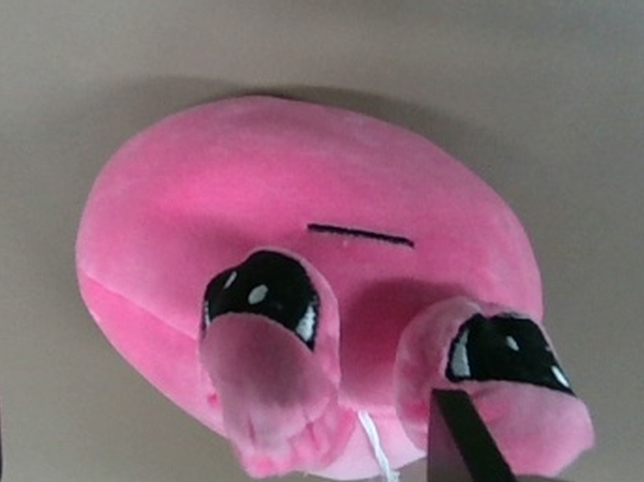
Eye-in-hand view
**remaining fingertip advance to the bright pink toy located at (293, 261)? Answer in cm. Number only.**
5.5

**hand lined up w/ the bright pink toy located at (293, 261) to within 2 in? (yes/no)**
Yes.

